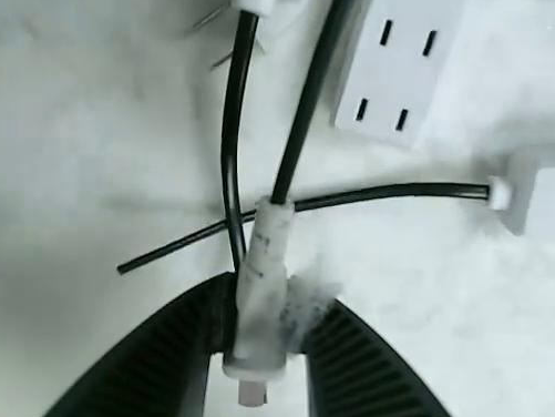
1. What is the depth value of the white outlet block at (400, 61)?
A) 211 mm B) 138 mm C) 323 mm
B) 138 mm
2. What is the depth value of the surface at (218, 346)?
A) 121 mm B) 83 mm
A) 121 mm
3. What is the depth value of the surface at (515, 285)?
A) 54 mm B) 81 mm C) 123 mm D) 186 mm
D) 186 mm
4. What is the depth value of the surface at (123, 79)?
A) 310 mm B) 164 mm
B) 164 mm
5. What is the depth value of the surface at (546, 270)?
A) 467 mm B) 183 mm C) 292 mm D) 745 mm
B) 183 mm
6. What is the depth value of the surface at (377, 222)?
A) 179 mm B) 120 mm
A) 179 mm
